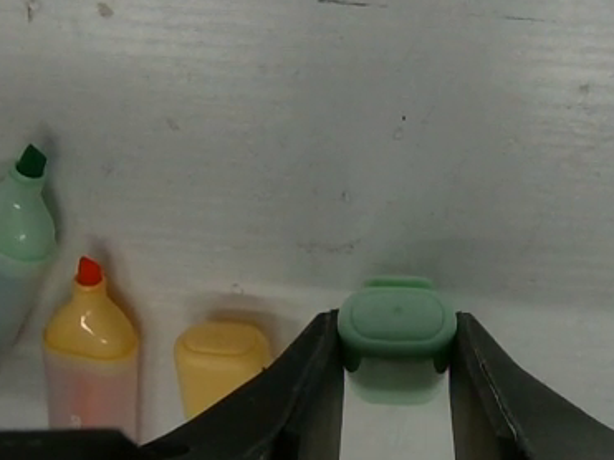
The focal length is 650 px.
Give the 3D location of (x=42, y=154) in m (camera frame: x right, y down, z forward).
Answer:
(-0.057, -0.016, 0.150)

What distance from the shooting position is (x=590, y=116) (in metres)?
0.129

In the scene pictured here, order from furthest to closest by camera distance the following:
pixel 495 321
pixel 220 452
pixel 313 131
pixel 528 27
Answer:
1. pixel 495 321
2. pixel 313 131
3. pixel 528 27
4. pixel 220 452

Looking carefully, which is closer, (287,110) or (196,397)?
(287,110)

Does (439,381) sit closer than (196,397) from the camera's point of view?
Yes

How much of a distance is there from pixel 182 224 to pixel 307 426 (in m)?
0.085

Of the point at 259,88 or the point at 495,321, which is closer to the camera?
the point at 259,88

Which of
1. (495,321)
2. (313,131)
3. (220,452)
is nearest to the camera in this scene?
(220,452)

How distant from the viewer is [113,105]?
0.148 m

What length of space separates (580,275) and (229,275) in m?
0.087

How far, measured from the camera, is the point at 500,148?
0.137 m

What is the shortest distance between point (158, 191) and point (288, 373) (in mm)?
70

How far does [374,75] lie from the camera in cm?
13.3

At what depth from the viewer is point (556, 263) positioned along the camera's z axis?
15.0 centimetres

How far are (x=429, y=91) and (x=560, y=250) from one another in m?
0.050

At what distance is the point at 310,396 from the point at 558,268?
83 millimetres

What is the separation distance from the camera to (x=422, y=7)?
0.124 metres

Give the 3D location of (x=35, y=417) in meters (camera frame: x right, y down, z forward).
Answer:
(-0.081, 0.057, 0.211)

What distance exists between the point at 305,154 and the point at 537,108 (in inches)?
2.01

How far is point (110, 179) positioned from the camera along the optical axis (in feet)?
0.519

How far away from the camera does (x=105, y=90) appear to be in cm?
14.6

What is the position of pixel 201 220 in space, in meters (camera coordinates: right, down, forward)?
(-0.025, -0.002, 0.160)

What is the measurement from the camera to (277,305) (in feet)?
0.561
